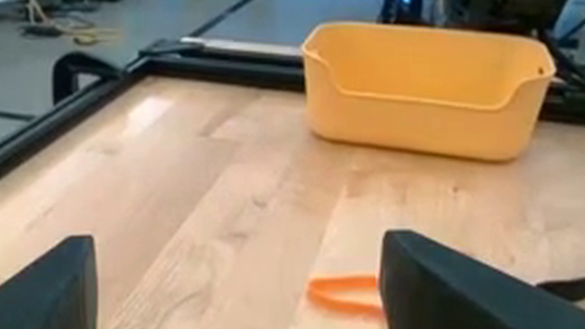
Q: i need the depth for point (201, 21)
A: About 416 centimeters
Q: i need the depth for point (283, 87)
A: About 78 centimeters
Q: i need the depth for point (112, 12)
A: About 449 centimeters
Q: i need the depth for point (334, 185)
A: About 57 centimeters
